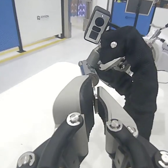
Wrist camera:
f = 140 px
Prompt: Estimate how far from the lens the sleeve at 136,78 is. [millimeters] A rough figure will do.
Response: 171

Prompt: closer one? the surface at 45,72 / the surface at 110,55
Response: surface at 110,55

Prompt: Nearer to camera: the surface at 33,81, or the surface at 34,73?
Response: surface at 33,81

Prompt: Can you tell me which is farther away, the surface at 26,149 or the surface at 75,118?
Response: surface at 26,149

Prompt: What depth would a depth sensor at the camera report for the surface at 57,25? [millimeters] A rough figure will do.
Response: 3567

